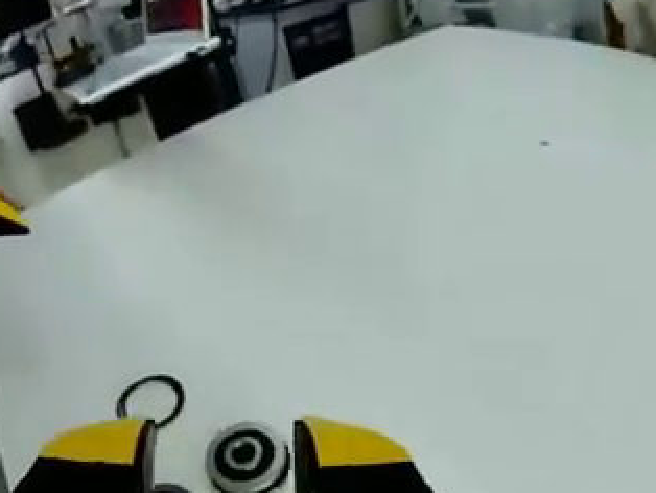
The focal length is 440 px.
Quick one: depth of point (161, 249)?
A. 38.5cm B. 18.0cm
A
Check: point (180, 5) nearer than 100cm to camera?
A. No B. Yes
B
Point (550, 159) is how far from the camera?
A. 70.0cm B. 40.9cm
B
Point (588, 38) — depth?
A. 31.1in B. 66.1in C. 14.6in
B
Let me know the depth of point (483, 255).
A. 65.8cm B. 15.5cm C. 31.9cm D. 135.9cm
C
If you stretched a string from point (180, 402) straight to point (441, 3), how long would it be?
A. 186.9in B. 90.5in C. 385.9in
B
